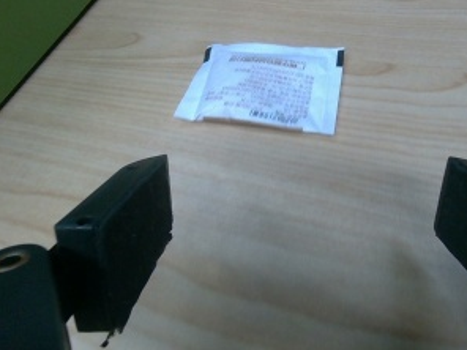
The packet seen at (261, 84) has a depth from the camera of 154 millimeters.
The packet seen at (261, 84) measures 68 millimeters across.
